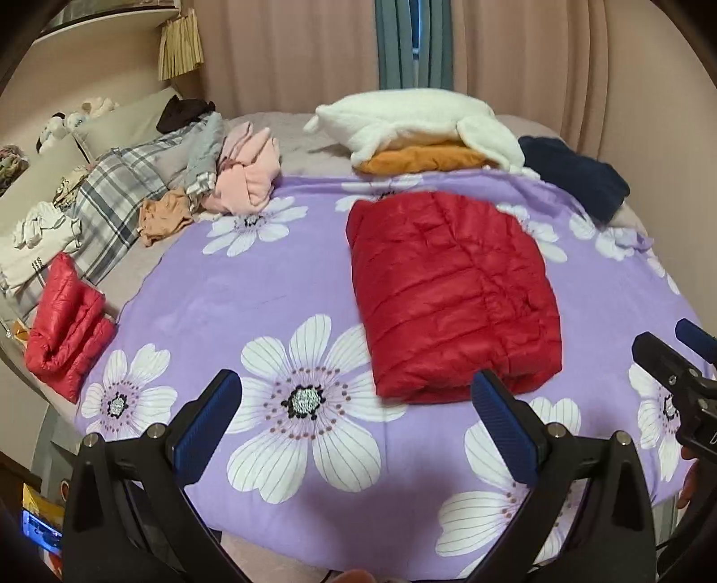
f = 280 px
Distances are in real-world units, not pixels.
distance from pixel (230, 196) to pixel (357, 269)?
0.452 m
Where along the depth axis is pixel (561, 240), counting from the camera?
0.481 m
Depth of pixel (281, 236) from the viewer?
0.556 m
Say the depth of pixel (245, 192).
0.616 m
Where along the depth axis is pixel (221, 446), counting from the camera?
0.267 m
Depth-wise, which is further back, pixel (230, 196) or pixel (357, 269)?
pixel (230, 196)
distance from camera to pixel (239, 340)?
0.380 m
